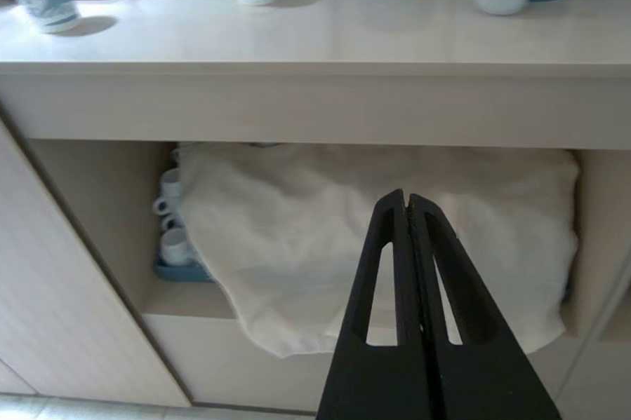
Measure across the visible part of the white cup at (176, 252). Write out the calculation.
Real size ≈ 7.4 cm
Edge pixels: (168, 231), (182, 266)
Size in the image = √((182 − 168)² + (266 − 231)²) = 38 px
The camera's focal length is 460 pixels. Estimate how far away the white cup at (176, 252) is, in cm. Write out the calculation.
Depth = focal length × real size / size in the image = 460 × 7.4 / 38 = 89.6 cm
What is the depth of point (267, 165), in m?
0.844
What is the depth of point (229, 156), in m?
0.846
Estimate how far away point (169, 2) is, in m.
0.651
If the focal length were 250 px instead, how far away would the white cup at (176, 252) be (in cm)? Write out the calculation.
Depth = focal length × real size / size in the image = 250 × 7.4 / 38 = 48.7 cm
